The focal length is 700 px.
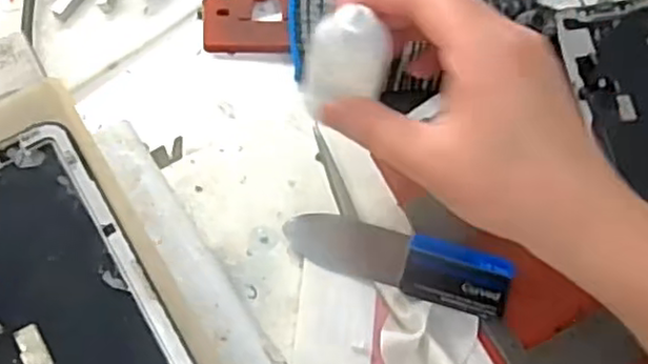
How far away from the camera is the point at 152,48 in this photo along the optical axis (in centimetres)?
42.8

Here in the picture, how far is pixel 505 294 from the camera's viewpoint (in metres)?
0.390

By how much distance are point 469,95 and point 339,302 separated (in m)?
0.138

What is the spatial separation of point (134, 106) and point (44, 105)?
17.5cm

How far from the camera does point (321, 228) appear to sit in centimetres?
39.5

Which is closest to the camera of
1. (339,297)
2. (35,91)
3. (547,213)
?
(35,91)

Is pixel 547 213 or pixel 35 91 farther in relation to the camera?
pixel 547 213

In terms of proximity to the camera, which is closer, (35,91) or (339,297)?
(35,91)

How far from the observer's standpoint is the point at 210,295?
29.6 centimetres

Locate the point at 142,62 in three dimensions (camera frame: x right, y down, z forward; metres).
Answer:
(-0.112, -0.073, 0.424)

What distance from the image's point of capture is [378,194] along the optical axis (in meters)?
0.408

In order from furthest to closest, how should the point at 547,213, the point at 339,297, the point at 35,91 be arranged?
the point at 339,297 → the point at 547,213 → the point at 35,91

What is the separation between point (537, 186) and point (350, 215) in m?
0.127

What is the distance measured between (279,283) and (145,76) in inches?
5.94

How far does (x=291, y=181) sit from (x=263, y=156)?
23 millimetres

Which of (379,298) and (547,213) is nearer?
(547,213)

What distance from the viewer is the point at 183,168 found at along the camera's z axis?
1.320 ft

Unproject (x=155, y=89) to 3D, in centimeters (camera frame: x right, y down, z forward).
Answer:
(-10.3, -5.6, 41.9)

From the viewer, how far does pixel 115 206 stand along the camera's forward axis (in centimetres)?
23.1

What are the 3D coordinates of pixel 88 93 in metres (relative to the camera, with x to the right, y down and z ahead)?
(-0.142, -0.054, 0.409)

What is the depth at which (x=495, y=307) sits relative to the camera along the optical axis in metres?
0.383

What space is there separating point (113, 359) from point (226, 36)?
0.266 meters

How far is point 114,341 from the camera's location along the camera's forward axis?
21.4 centimetres
